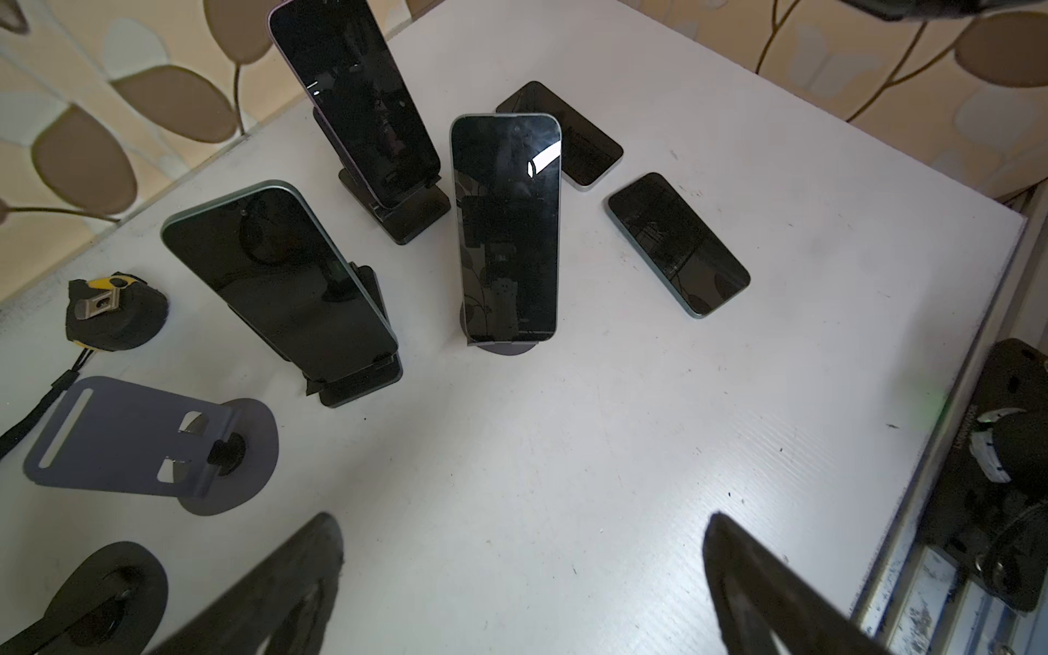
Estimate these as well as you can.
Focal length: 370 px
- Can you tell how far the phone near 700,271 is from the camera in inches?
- 13.7 inches
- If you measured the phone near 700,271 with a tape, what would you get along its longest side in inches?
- 5.7 inches
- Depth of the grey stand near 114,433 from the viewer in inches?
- 8.7 inches
